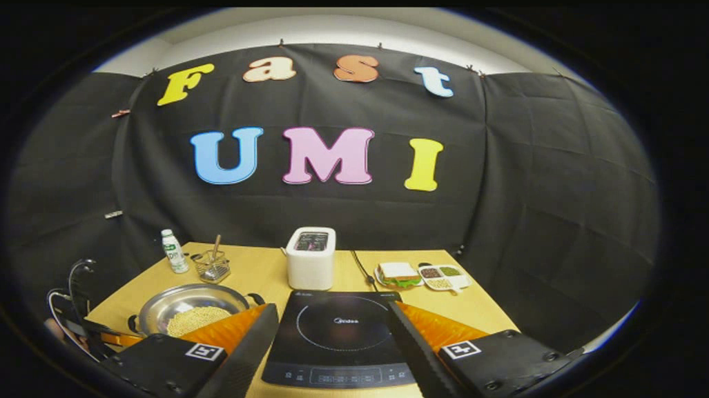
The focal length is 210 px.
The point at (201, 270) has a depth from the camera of 48 centimetres.
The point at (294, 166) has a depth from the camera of 79 centimetres.
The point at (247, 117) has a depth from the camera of 71 centimetres.
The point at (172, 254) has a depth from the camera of 47 centimetres.
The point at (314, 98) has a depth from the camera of 73 centimetres.
